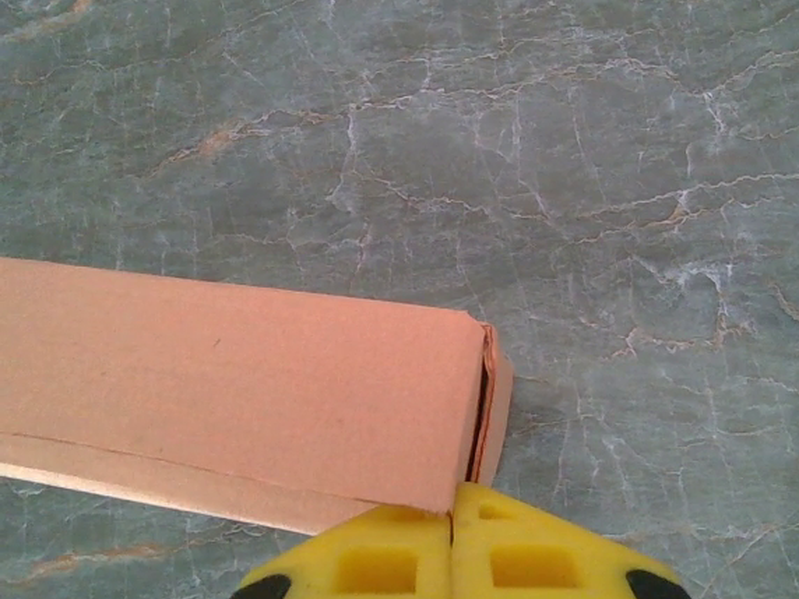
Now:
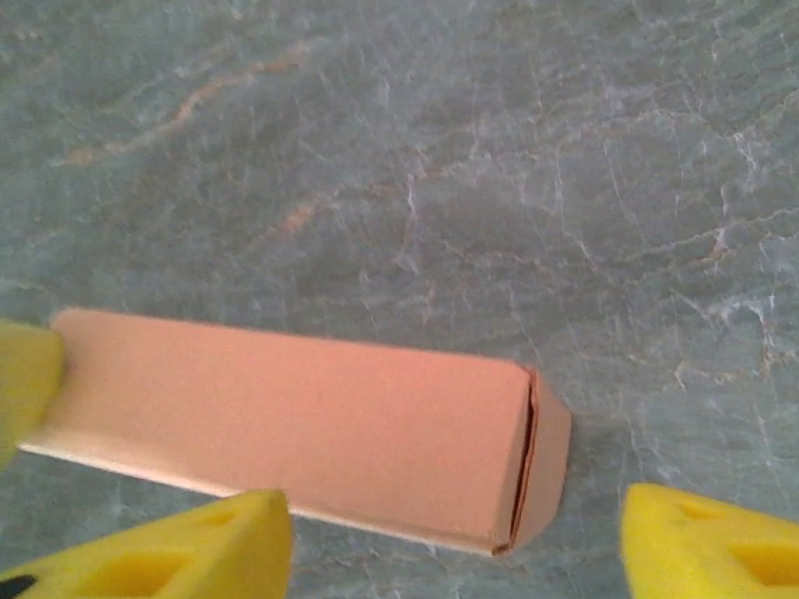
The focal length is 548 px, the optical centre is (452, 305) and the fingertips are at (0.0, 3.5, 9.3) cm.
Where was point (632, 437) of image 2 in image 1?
[577, 405]
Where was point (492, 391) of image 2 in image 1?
[444, 344]
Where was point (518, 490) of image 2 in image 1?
[473, 454]
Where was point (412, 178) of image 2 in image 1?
[354, 107]
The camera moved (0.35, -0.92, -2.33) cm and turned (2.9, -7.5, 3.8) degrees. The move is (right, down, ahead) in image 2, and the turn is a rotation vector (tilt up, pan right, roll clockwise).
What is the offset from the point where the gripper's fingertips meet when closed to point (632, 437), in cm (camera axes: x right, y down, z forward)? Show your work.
Same point in image 1: (577, 405)
Lens distortion: small
Corrected for the turn = (577, 405) rotated by (-2.9, 7.5, -3.8) degrees = (665, 427)
Shift in x = 665 - 632 = 33 px
Pixels from centre = 665 - 452 = 213 px
Depth = (focal length * move right - pixels from centre * move ahead) / shift = (548 * 0.35 - 213 * (-2.33)) / 33 = (191.8 - (-496.29)) / 33 = 688.09 / 33 = 20.9 cm
Right of the camera = (x - centre x) * depth / focal length = (632 - 452) * 20.9 / 548 = 6.9 cm
Down from the camera = (y - centre y) * depth / focal length = (437 - 305) * 20.9 / 548 = 5.0 cm
From the fingertips = (right, down, depth) - fingertips = (6.9, 5.0, 20.9) - (0.0, 3.5, 9.3) = (6.9, 1.5, 11.6) cm
Between the fingers? no
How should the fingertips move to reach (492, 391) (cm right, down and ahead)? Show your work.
Same point in image 1: (444, 344)
Lens distortion: small
Corrected for the turn = (444, 344) rotated by (-2.9, 7.5, -3.8) degrees = (520, 370)
Shift in x = 520 - 492 = 28 px
Pixels from centre = 520 - 452 = 68 px
Depth = (focal length * move right - pixels from centre * move ahead) / shift = (548 * 0.35 - 68 * (-2.33)) / 28 = (191.8 - (-158.44)) / 28 = 350.24 / 28 = 12.5 cm
Right of the camera = (x - centre x) * depth / focal length = (492 - 452) * 12.5 / 548 = 0.9 cm
Down from the camera = (y - centre y) * depth / focal length = (391 - 305) * 12.5 / 548 = 2.0 cm
From the fingertips = (right, down, depth) - fingertips = (0.9, 2.0, 12.5) - (0.0, 3.5, 9.3) = (0.9, -1.5, 3.2) cm
Between the fingers? no
